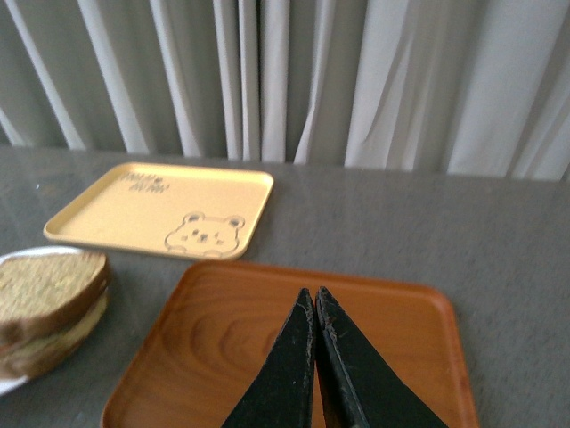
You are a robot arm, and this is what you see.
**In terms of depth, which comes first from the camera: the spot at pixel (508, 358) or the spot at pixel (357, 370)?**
The spot at pixel (357, 370)

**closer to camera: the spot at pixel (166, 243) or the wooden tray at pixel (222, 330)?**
The wooden tray at pixel (222, 330)

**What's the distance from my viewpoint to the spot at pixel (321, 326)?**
8.3 cm

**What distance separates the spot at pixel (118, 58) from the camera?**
62.2 cm

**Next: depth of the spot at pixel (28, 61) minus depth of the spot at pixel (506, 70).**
18.1 cm

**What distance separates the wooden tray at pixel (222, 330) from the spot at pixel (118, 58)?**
52.5 cm

